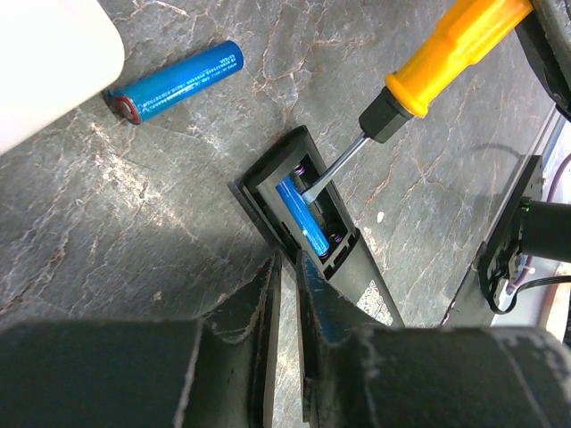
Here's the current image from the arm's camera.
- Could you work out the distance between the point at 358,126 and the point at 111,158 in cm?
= 12.1
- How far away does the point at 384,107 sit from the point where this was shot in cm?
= 11.7
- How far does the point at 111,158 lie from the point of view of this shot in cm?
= 10.2
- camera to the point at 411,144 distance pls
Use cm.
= 22.3
